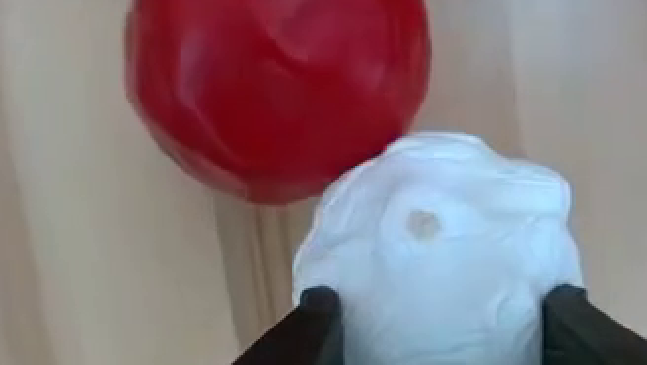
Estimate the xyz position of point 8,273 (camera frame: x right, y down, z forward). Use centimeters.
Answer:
(-9.1, 2.7, 19.4)

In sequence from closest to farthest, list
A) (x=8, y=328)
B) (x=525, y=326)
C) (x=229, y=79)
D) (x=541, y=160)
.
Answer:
(x=525, y=326)
(x=229, y=79)
(x=541, y=160)
(x=8, y=328)

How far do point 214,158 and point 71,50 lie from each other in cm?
7.6

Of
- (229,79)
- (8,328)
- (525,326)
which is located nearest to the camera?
(525,326)

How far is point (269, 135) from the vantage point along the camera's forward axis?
0.127 metres

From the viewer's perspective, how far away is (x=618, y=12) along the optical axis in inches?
6.62

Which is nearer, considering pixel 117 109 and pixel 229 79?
pixel 229 79

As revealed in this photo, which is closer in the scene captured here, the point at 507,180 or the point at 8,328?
the point at 507,180

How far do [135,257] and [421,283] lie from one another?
11.2cm

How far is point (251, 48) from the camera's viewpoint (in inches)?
4.85

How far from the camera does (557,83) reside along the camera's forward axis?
17.2cm

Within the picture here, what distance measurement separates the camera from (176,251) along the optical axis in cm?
18.8

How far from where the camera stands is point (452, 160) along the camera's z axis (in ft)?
0.375

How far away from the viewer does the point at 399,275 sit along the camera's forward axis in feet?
0.338

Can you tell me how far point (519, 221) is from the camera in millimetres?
106

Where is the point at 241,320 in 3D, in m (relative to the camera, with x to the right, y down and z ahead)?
(-0.024, 0.041, 0.189)

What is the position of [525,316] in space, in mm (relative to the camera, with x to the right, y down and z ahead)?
(32, 21, 98)

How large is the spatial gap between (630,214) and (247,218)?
0.109m

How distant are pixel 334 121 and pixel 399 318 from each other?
4.4 centimetres

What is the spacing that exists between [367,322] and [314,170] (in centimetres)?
3.9

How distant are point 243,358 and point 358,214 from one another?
0.131ft

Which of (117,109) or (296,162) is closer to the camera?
(296,162)

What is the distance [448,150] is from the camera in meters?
0.116
